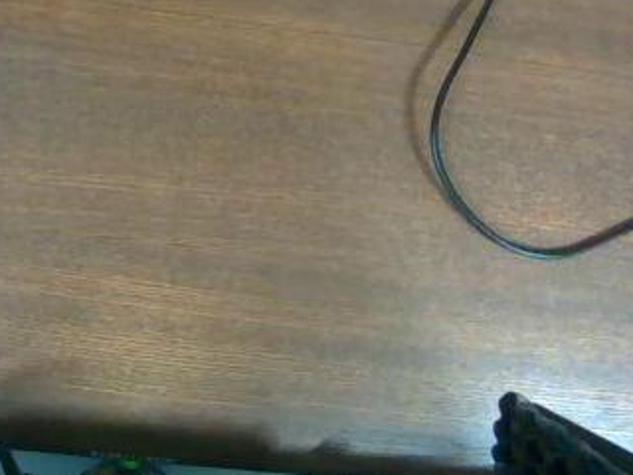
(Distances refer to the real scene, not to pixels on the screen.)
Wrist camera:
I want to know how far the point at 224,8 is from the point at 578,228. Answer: About 25.6 cm apart.
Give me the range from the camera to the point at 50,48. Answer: It's about 35.1 cm away.
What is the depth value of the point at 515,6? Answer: That's 42.8 cm.
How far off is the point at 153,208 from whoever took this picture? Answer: Its depth is about 36.2 cm.
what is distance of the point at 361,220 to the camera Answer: That's 39.4 cm.
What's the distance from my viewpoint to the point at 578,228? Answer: I'd say 42.9 cm.
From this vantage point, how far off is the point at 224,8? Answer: Depth: 38.0 cm.
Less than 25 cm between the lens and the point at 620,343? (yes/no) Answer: No
